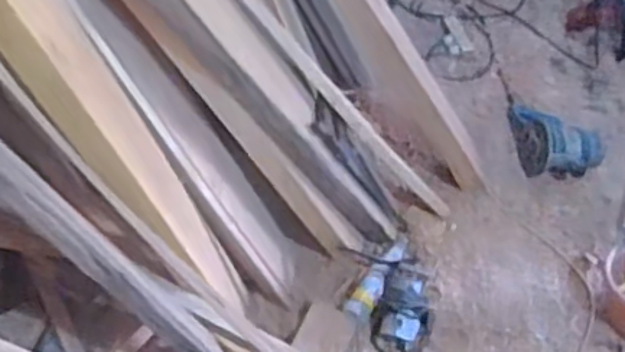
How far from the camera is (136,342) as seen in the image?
5.339 feet

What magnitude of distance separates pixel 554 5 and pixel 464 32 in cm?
38.0

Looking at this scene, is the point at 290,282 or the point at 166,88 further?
the point at 290,282

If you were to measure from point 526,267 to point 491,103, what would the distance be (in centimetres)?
54.8

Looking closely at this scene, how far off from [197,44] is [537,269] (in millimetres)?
1015

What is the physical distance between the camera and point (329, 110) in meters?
1.604

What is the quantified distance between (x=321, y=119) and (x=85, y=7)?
53.4 cm

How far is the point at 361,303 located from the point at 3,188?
3.010 ft

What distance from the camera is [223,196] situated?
1.641m

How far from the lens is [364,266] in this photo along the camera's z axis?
1.858 metres

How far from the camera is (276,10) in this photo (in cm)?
149.0

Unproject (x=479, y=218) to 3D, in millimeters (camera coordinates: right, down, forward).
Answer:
(415, 105, 1975)

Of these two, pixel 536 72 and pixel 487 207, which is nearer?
pixel 487 207

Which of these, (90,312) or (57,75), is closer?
(57,75)

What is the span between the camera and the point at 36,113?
1204mm

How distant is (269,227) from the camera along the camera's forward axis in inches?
69.28

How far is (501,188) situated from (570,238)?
8.74 inches

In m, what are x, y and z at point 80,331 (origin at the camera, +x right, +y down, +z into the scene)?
(-0.484, 0.324, 1.685)

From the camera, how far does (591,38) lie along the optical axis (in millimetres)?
2358

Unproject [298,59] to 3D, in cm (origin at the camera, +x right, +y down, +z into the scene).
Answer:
(-2.7, -22.1, 152.9)

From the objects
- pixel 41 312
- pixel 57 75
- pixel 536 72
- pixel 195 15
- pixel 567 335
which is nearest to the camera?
pixel 57 75

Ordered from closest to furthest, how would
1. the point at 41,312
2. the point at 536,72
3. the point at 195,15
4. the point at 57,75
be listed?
the point at 57,75
the point at 195,15
the point at 41,312
the point at 536,72

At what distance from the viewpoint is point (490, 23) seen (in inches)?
95.25
